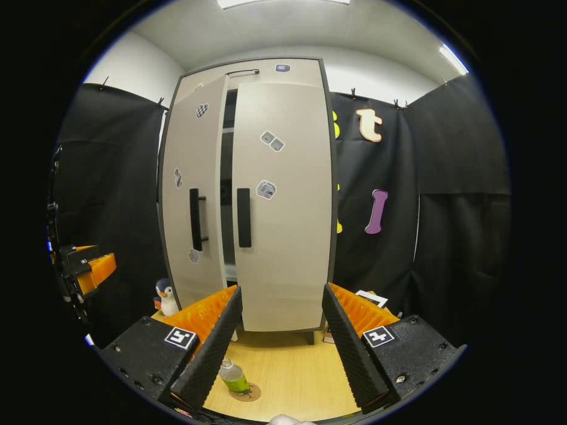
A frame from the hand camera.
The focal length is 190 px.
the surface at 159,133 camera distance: 863 mm
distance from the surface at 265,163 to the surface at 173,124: 340 mm
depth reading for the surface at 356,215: 956 mm
